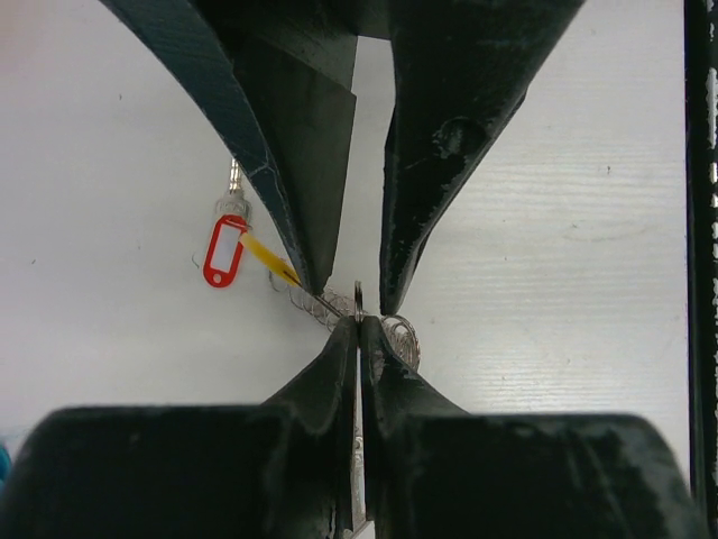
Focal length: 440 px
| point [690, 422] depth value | 25.6 cm |
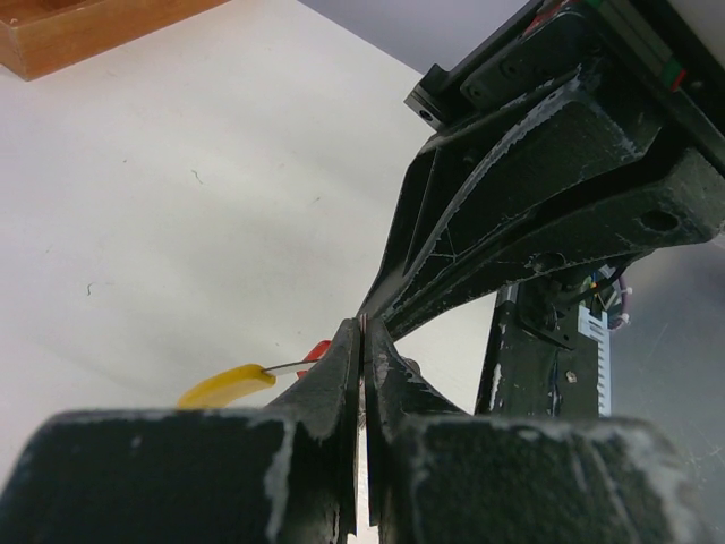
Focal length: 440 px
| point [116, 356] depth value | 29.1 cm |
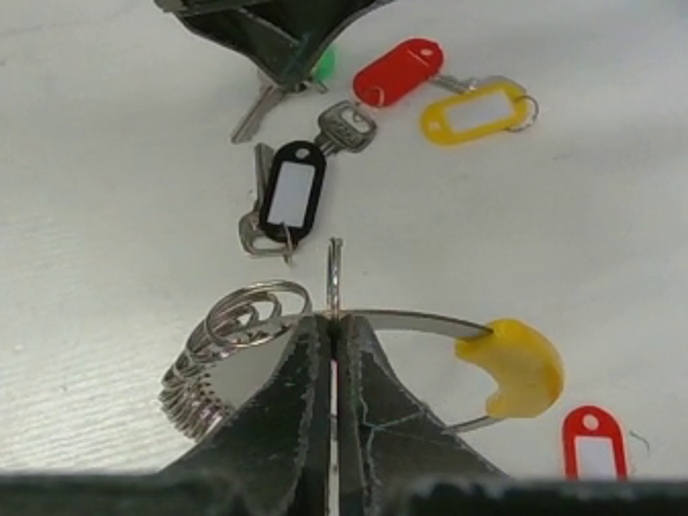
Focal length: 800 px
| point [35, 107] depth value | 34.0 cm |
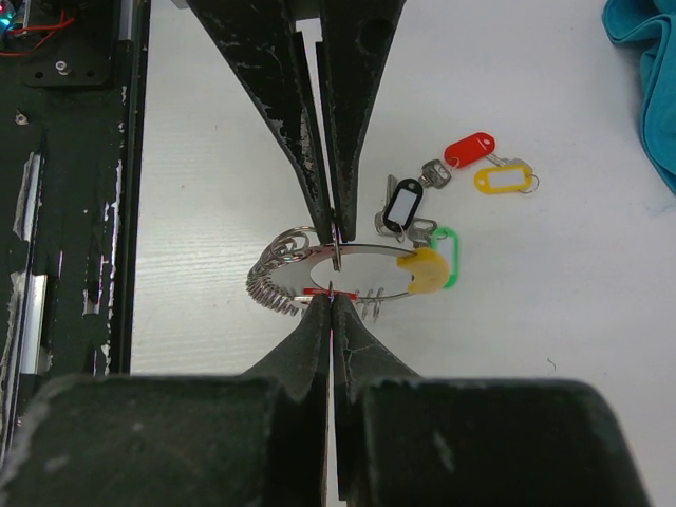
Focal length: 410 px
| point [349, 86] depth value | 10.2 cm |
